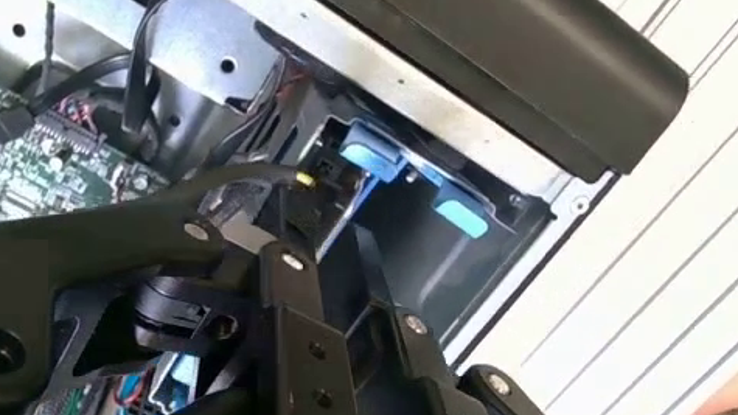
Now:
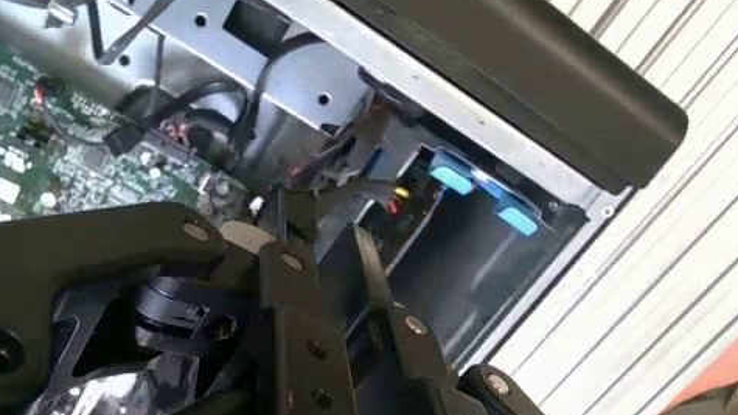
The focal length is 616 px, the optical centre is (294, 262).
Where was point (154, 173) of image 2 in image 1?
[56, 164]
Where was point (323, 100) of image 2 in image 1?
[227, 66]
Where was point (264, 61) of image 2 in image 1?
[143, 13]
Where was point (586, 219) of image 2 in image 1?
[551, 216]
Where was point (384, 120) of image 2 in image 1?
[304, 92]
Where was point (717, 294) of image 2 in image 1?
[726, 308]
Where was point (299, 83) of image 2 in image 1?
[193, 44]
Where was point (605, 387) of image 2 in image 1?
[598, 413]
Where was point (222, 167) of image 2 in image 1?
[139, 157]
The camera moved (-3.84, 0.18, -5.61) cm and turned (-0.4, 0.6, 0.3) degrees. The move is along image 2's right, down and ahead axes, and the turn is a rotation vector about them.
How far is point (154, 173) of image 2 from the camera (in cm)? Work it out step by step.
Match in image 1: (56, 164)
Lens distortion: small
With the camera's turn undone = (56, 164) rotated by (0.4, -0.6, -0.3) degrees = (48, 160)
Parallax in x = 48 - 154 = -106 px
Pixels from centre = 48 - 294 = -246 px
Depth = (focal length * move right - pixels from centre * move ahead) / parallax = (616 * (-3.84) - (-246) * (-5.61)) / (-106) = (-2365.44 - 1380.06) / (-106) = -3745.5 / (-106) = 35.3 cm
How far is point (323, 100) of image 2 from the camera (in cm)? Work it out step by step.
Match in image 1: (227, 66)
Lens distortion: small
With the camera's turn undone = (227, 66) rotated by (0.4, -0.6, -0.3) degrees = (219, 61)
Parallax in x = 219 - 323 = -104 px
Pixels from centre = 219 - 294 = -75 px
Depth = (focal length * move right - pixels from centre * move ahead) / parallax = (616 * (-3.84) - (-75) * (-5.61)) / (-104) = (-2365.44 - 420.75) / (-104) = -2786.19 / (-104) = 26.8 cm
